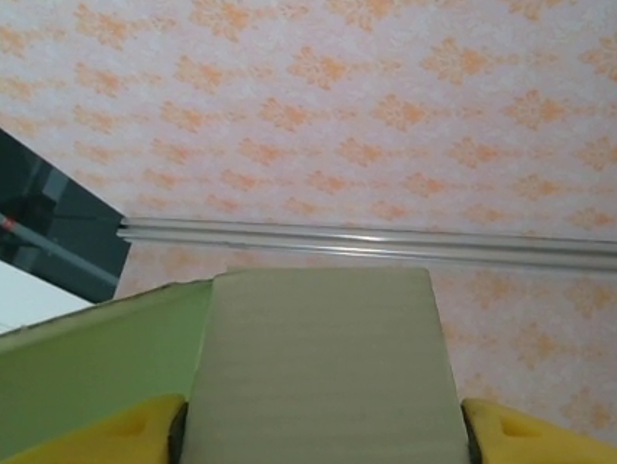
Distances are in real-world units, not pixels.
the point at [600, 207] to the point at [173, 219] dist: 63.9 cm
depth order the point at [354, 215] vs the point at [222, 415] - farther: the point at [354, 215]
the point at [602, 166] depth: 55.7 cm
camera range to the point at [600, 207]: 63.2 cm
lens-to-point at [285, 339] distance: 9.2 cm
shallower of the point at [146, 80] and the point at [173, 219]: the point at [146, 80]
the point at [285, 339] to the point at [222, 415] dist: 1.7 cm
